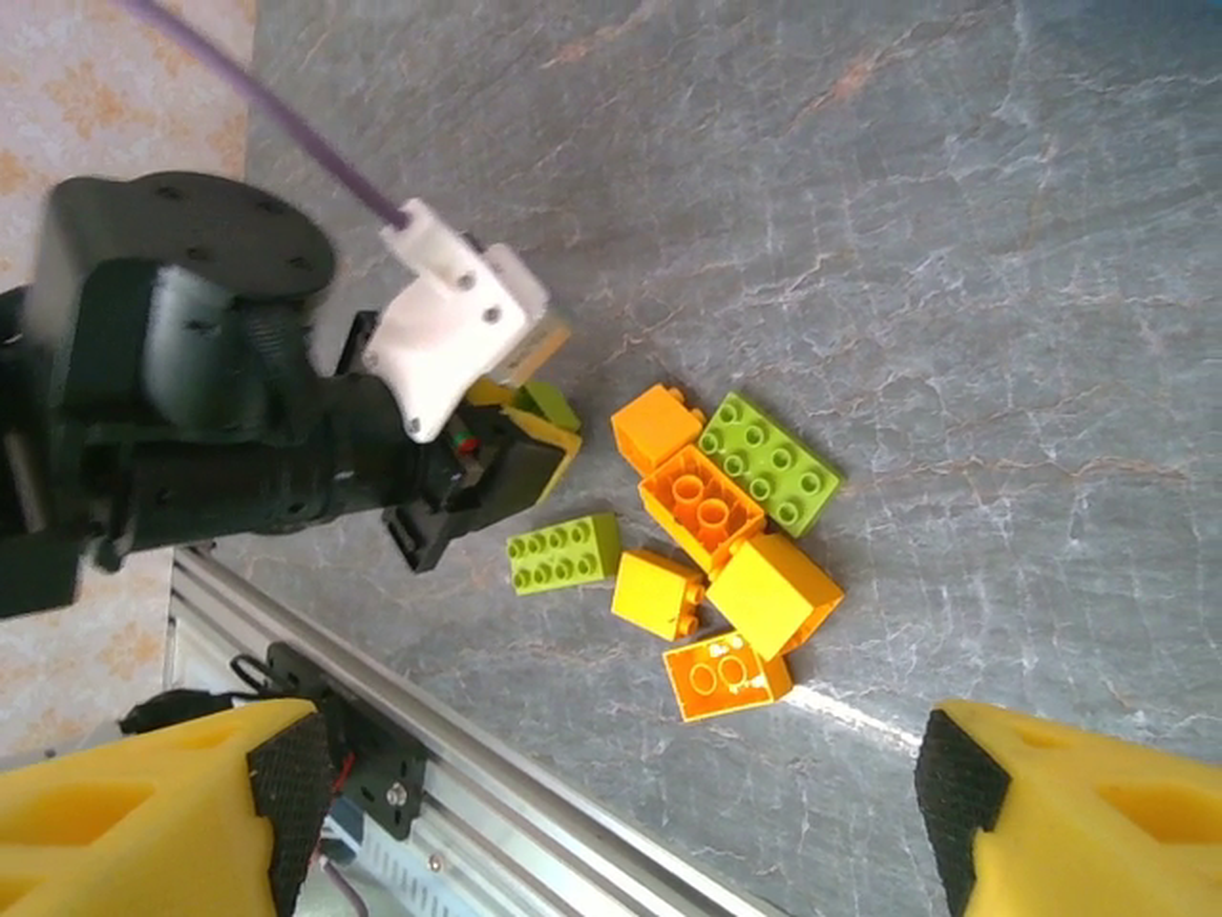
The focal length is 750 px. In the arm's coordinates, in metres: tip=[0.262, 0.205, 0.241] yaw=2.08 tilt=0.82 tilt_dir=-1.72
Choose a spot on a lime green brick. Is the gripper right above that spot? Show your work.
Lime green brick: pixel (537, 396)
Where the gripper would land: (1025, 554)
Gap right in the picture ~ -0.218 m
Gap up in the picture ~ 0.068 m
Picture right, in the arm's axes = (cos(yaw), sin(yaw)) = (cos(2.08), sin(2.08)) = (-0.487, 0.873)
Picture up, in the arm's axes = (-sin(yaw), cos(yaw)) = (-0.873, -0.487)
Move = gap right * picture right + gap up * picture up = -0.218 * (-0.487, 0.873) + 0.068 * (-0.873, -0.487) = (0.047, -0.223) m
Target = tip + move = (0.262, 0.205) + (0.047, -0.223) = (0.309, -0.018) m
Distance to move = sqrt(0.047**2 + (-0.223)**2) = 0.228 m
Lined up (within 0.02 m)? 0.228 >= 0.02, so no
